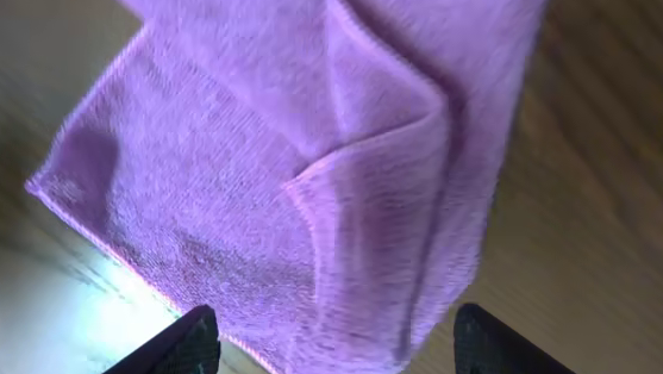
Q1. Measure the surface at [523, 231] to the surface at [598, 336], straight line. Reply in plain English.
A1. The estimated distance from the surface at [598, 336] to the surface at [523, 231] is 7.0 cm.

Q2. Measure the surface at [431, 260] to the surface at [149, 275], straight line. Reply in plain English.
A2. The estimated distance from the surface at [149, 275] to the surface at [431, 260] is 13.6 cm.

Q3. Measure the surface at [343, 131] to the surface at [392, 256], straight line. Reply in plain English.
A3. The estimated distance from the surface at [392, 256] to the surface at [343, 131] is 6.1 cm.

Q4. Does the surface at [431, 260] fall at a range of less than 30 cm from the camera? Write 1 for yes and 0 for no.
A4. 1

Q5. I want to know how far the surface at [343, 131] is from the camera. Reply in plain English.
A5. The distance from the camera to the surface at [343, 131] comes out to 17.5 cm.

Q6. How far from the camera would you say the surface at [392, 256] is? Reply in plain English.
A6. The depth of the surface at [392, 256] is 17.7 cm.

